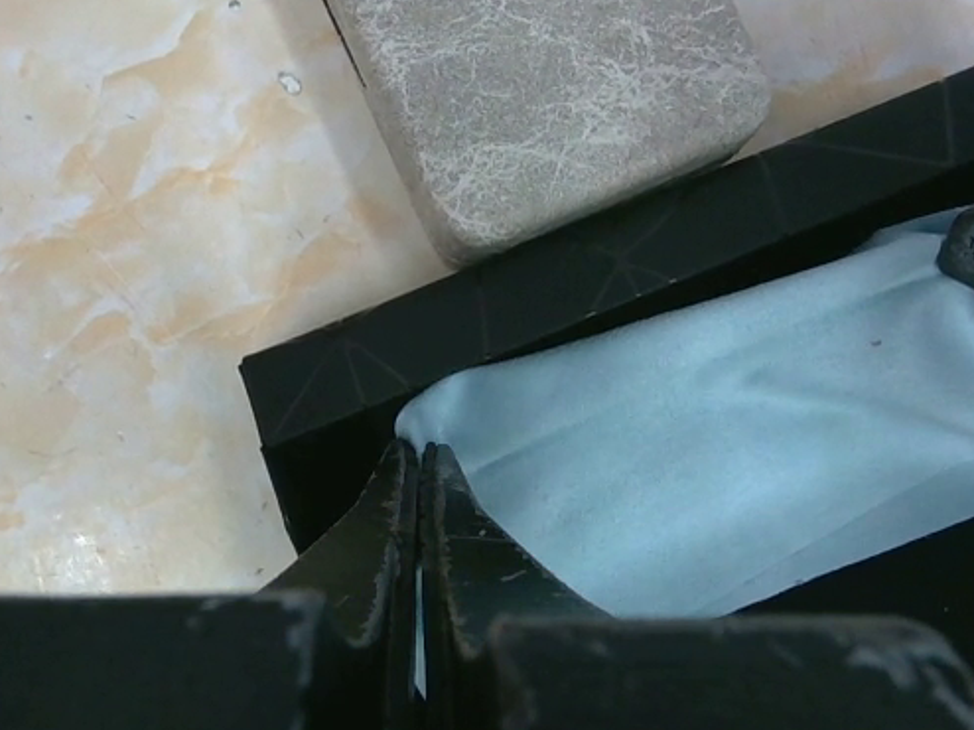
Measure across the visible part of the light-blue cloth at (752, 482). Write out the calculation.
Real span ≈ 5.9 cm
Edges: (694, 307), (787, 586)
Span in the image = √((787 - 694)² + (586 - 307)²) = 294 px
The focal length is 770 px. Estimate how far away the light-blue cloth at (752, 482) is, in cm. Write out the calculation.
Depth = focal length · real span / span in the image = 770 · 5.9 / 294 = 15.5 cm
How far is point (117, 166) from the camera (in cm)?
17.1
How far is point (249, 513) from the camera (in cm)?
16.5
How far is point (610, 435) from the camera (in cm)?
15.0
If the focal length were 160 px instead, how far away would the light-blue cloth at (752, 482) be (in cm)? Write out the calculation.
Depth = focal length · real span / span in the image = 160 · 5.9 / 294 = 3.2 cm
